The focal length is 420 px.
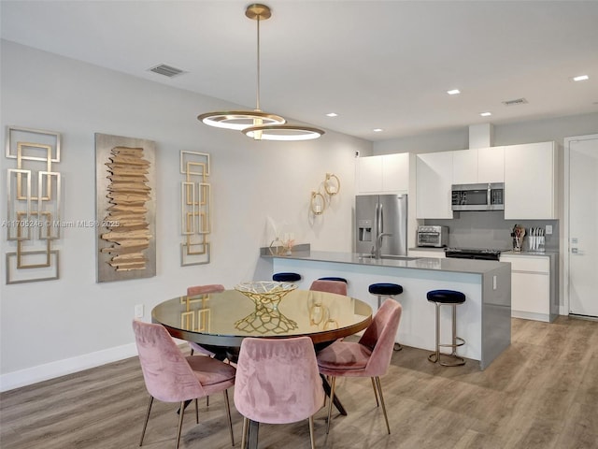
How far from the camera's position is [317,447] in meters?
2.46

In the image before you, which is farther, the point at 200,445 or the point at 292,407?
the point at 200,445

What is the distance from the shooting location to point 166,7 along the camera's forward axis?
2.74 metres

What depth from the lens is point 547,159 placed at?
543cm

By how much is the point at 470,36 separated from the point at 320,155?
3393 millimetres

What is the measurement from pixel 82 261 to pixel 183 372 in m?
2.06

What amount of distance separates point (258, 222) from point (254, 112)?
9.37ft

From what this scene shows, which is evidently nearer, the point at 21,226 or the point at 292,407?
the point at 292,407

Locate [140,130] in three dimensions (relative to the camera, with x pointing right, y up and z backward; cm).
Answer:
(-157, 93, -415)

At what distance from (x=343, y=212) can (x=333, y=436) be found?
15.1 feet

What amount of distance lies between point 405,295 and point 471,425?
5.47 feet

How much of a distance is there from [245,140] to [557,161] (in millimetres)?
4140

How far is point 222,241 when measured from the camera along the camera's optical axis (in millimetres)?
4938

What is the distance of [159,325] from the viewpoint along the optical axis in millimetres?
2148

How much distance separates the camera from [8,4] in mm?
2732

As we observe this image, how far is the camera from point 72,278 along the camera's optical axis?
12.0 ft

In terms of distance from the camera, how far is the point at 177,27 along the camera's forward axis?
3.04m

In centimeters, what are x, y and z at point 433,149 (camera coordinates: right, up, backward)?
(220, 123, -688)

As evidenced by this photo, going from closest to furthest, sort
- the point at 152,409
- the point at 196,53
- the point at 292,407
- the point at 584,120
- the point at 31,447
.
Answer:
the point at 292,407 < the point at 31,447 < the point at 152,409 < the point at 196,53 < the point at 584,120

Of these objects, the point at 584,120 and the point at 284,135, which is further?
the point at 584,120

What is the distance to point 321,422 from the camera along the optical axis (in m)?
2.76

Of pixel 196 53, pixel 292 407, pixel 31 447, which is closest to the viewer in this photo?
pixel 292 407

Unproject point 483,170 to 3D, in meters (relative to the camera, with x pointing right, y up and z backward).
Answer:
(2.62, 0.76, -5.96)
